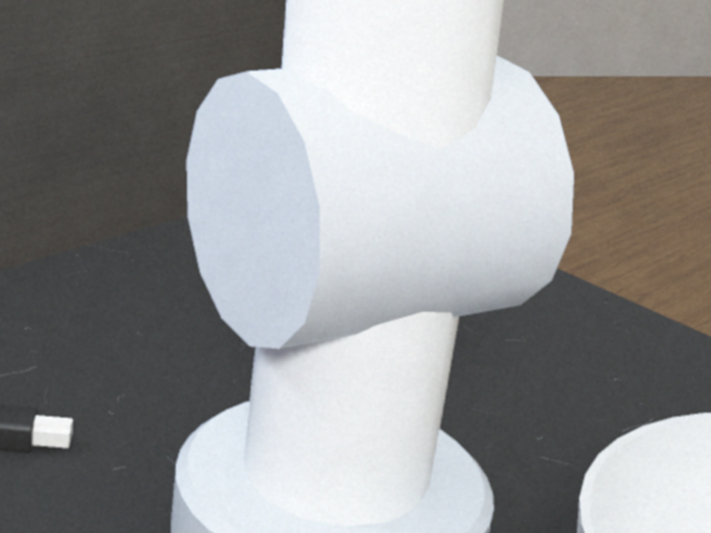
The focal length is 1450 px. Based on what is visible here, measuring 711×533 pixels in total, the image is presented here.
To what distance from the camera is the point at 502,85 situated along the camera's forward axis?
1.601 ft

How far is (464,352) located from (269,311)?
0.869 ft

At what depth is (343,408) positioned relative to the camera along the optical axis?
494mm

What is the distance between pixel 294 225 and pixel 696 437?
0.634ft

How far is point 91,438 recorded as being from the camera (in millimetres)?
607

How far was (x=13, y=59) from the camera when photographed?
30.27 inches

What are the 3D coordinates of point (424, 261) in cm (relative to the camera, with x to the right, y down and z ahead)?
(2.2, -0.2, 46.1)

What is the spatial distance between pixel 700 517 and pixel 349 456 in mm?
144

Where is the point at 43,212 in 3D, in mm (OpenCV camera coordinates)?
(-180, -31, 826)

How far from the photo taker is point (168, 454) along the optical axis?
23.74 inches

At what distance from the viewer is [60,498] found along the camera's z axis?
56.5 cm

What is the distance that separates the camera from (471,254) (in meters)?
0.470

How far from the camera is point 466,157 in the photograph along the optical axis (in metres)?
0.465

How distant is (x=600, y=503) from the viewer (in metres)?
0.514

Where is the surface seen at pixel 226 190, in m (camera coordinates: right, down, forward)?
(-0.043, -0.026, 0.483)

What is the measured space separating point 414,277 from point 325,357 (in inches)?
1.81
